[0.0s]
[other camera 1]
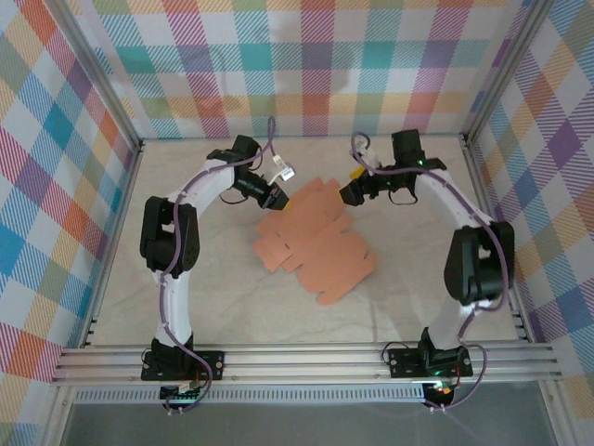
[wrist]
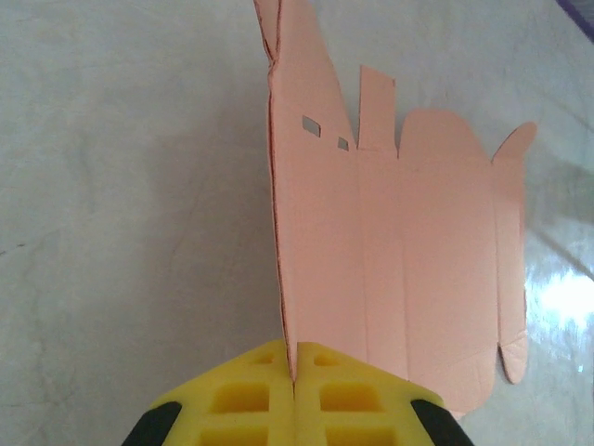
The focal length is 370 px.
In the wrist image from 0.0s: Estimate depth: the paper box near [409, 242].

0.238 m

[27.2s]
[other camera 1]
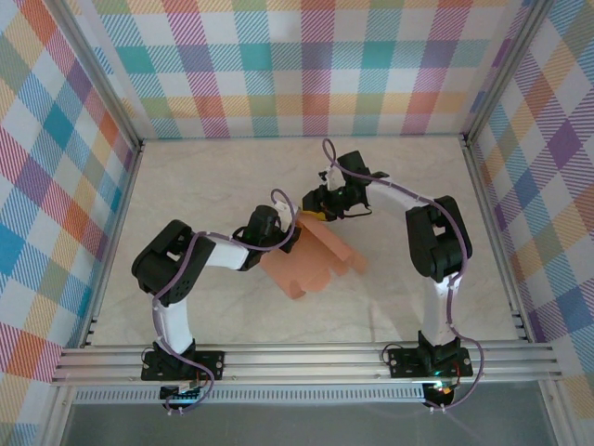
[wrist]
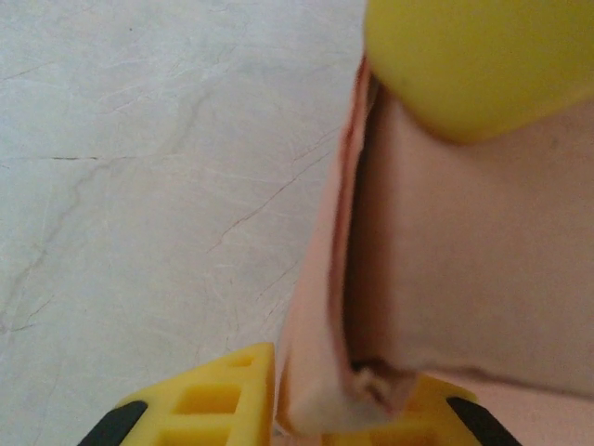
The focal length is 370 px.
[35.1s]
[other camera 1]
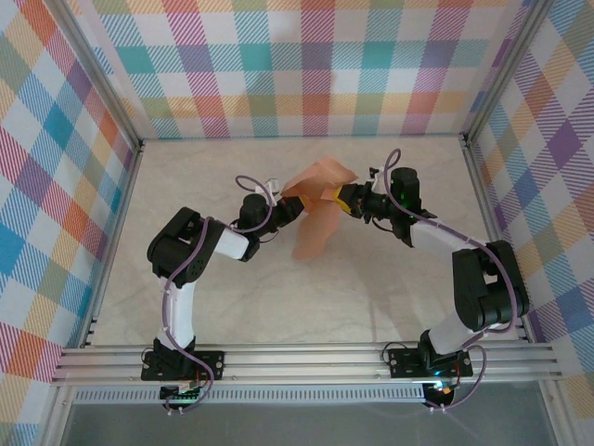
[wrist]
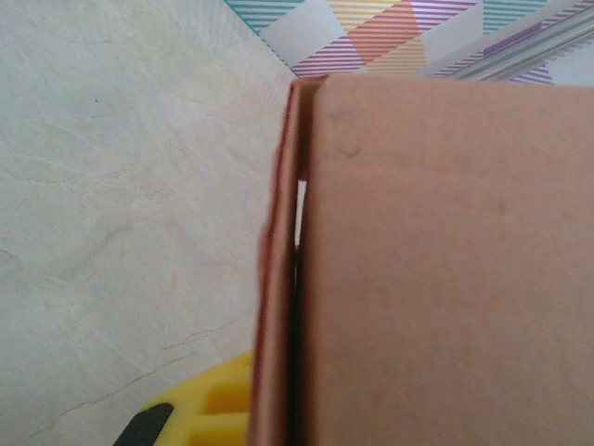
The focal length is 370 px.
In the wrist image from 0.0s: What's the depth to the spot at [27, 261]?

0.161 m

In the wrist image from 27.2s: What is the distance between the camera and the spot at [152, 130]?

0.159 m

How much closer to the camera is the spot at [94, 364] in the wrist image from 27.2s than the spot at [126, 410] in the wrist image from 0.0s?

0.053 m

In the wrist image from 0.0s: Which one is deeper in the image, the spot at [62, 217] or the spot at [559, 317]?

the spot at [559, 317]

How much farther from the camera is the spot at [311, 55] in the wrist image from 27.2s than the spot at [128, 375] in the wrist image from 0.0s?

0.027 m

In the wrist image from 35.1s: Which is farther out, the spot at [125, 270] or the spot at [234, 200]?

the spot at [234, 200]

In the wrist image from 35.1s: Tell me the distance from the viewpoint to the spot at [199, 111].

0.249 m

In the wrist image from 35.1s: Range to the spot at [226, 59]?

0.316 m

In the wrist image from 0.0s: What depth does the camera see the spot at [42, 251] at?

0.164 m

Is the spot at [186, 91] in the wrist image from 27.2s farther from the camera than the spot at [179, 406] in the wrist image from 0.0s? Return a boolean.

true

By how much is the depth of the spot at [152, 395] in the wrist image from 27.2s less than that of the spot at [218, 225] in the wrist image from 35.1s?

0.159 m

